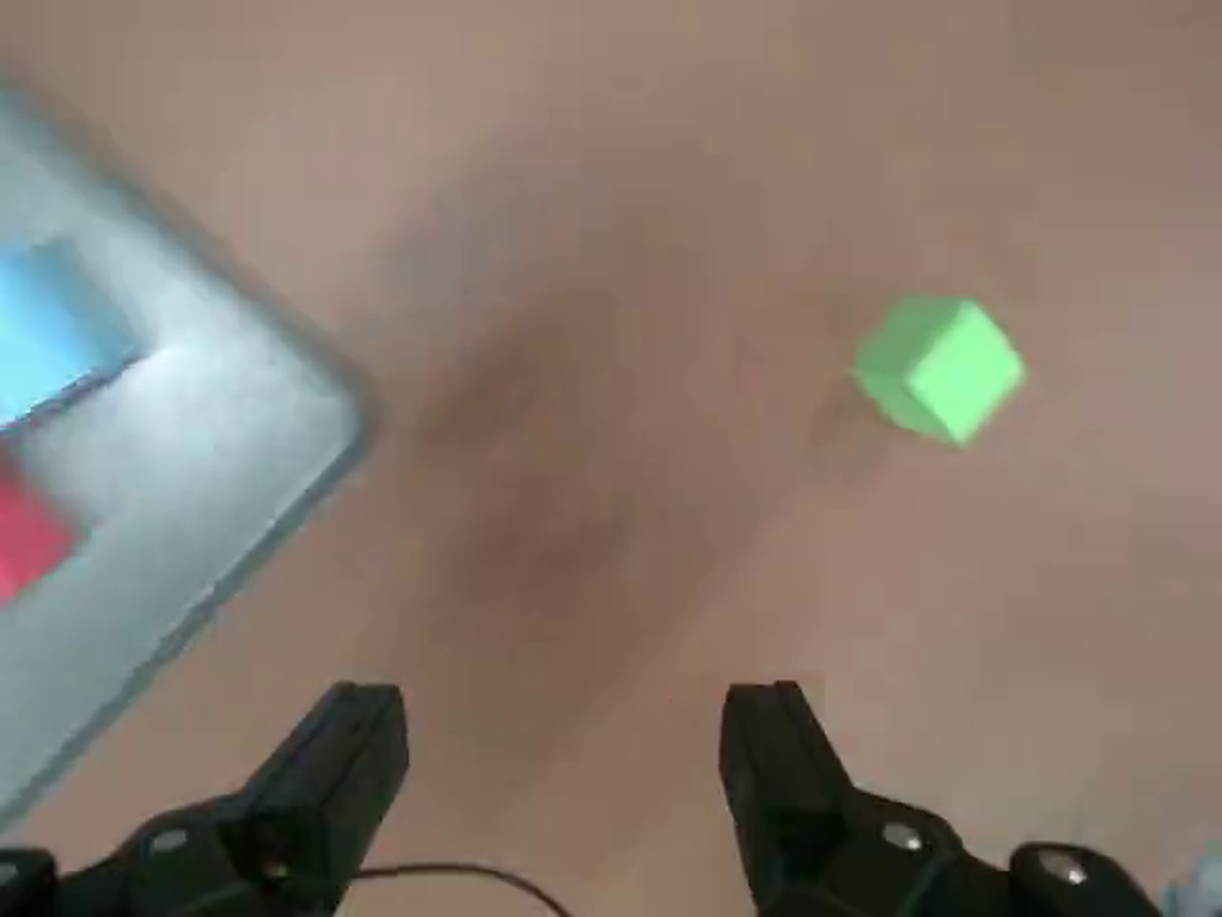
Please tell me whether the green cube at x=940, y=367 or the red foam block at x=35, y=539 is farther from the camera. The green cube is further away.
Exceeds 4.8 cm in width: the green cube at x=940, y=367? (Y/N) Y.
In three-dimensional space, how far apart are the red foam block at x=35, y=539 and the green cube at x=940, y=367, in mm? Around 463 mm.
